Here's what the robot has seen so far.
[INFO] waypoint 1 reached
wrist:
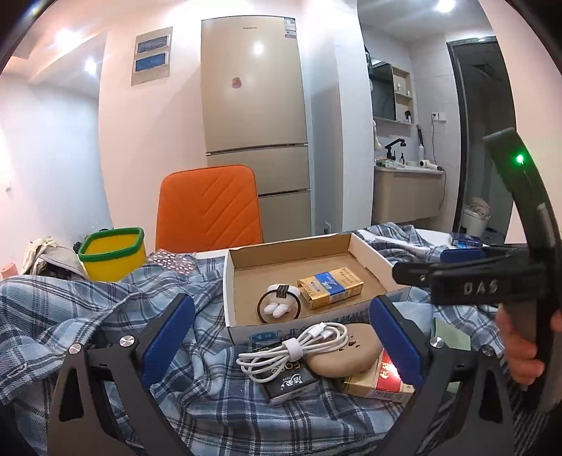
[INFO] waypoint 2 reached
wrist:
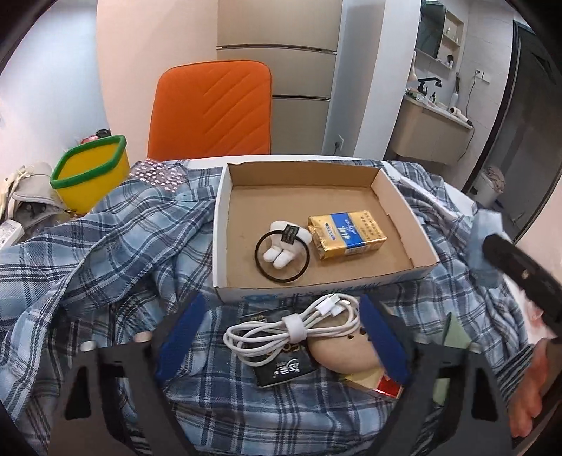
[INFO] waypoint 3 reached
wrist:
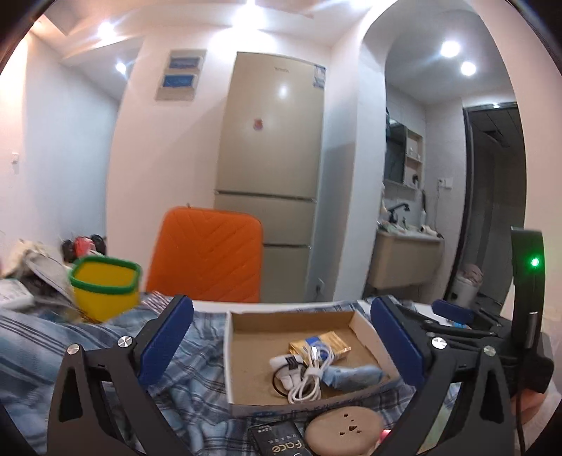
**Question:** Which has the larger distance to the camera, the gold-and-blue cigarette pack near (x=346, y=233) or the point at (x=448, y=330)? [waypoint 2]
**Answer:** The gold-and-blue cigarette pack near (x=346, y=233)

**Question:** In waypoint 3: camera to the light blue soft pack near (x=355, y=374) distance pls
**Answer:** ~0.223 meters

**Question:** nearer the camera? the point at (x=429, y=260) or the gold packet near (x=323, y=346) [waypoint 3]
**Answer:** The gold packet near (x=323, y=346)

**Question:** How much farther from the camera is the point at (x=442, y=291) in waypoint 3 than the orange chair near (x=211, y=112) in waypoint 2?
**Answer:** 1.099 meters

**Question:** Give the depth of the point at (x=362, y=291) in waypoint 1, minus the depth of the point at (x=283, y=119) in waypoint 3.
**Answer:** -0.682 meters

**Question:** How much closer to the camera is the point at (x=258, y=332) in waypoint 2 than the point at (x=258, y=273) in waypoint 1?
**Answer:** 0.212 meters

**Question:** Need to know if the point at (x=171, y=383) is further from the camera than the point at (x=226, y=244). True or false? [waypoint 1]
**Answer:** False

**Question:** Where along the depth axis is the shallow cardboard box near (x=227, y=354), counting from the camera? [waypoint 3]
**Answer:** ~0.237 meters

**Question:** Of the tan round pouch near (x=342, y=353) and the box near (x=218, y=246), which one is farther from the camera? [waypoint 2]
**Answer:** The box

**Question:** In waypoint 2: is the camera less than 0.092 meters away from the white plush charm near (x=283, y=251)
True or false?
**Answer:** False

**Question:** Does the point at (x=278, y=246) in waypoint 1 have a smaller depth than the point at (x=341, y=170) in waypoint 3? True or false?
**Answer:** True

